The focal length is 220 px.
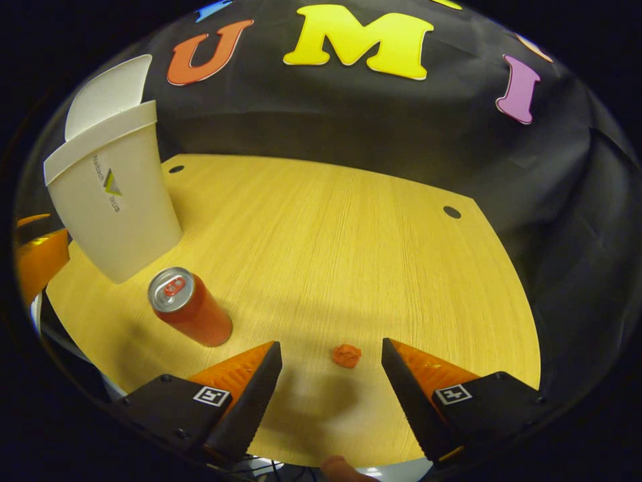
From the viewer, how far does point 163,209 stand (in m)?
0.276

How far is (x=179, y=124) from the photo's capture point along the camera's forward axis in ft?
1.599

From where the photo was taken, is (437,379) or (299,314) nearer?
(437,379)

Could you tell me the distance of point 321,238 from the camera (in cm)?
36.6

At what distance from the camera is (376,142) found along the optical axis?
1.691 ft

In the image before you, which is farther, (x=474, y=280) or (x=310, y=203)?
(x=310, y=203)

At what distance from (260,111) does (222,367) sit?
633mm

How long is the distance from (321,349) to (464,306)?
0.236 meters

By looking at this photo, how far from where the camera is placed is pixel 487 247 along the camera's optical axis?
0.393 m

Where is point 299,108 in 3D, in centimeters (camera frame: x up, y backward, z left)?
(39.6, -46.6, 6.1)

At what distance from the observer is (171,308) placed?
0.141 metres

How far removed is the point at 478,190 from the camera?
1.754 feet

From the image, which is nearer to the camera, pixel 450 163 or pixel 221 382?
pixel 221 382

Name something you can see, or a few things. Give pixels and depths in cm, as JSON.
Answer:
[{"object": "crumpled paper", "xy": [346, 355], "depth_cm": 20.1}]

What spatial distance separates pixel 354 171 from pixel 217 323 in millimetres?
563

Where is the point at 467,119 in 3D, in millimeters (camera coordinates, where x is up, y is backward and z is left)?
(372, -380, -378)

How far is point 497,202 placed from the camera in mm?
534

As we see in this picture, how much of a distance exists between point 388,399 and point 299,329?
0.486 ft
